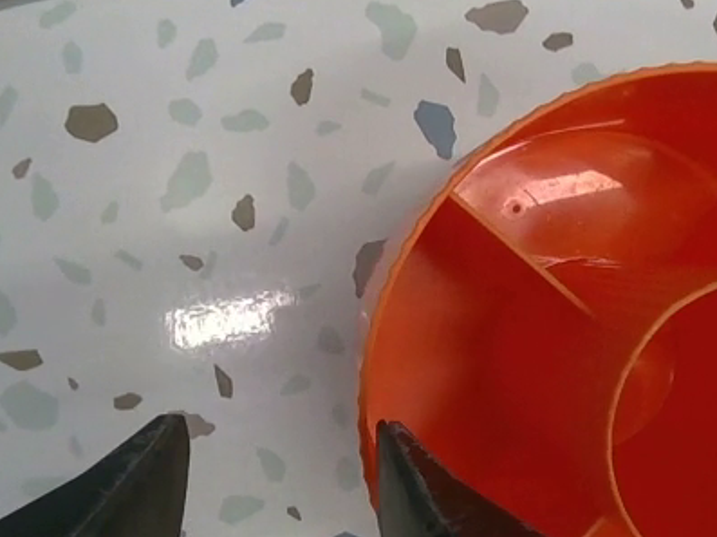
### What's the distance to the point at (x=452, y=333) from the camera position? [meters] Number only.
0.227

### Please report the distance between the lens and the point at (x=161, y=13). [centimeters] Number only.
25.1

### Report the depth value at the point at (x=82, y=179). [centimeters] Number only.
25.0

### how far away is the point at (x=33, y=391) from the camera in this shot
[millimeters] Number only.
248

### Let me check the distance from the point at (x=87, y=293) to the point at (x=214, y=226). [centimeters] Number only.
5.2

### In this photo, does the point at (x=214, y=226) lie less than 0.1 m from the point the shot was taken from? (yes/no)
No.

